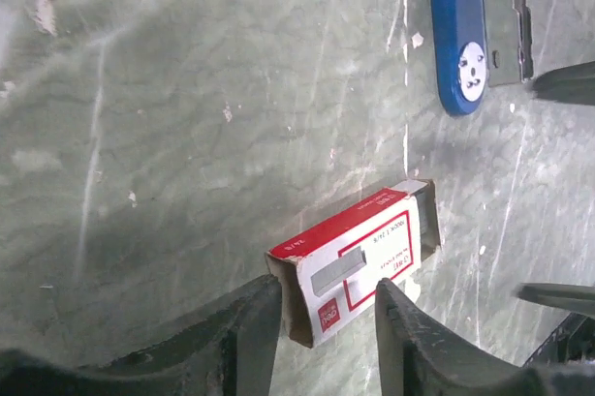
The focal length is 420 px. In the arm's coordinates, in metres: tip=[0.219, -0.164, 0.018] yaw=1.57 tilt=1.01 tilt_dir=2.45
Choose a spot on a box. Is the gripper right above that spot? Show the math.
Box: pixel (368, 244)
Where the gripper would land: (325, 283)
Offset right in the image ≈ 0.023 m
Offset up in the image ≈ 0.011 m
Image right, in the arm's axes = (cos(yaw), sin(yaw)) = (cos(1.57), sin(1.57)) = (0.001, 1.000)
Image up, in the arm's axes = (-sin(yaw), cos(yaw)) = (-1.000, 0.001)
Move = offset right · image right + offset up · image up = 0.023 · (0.001, 1.000) + 0.011 · (-1.000, 0.001) = (-0.011, 0.023) m
New position = tip + move = (0.219, -0.164) + (-0.011, 0.023) = (0.208, -0.141) m
Length of the move = √((-0.011)² + 0.023²) = 0.025 m
Lined up (within 0.02 m)? 0.025 ≥ 0.02, so no
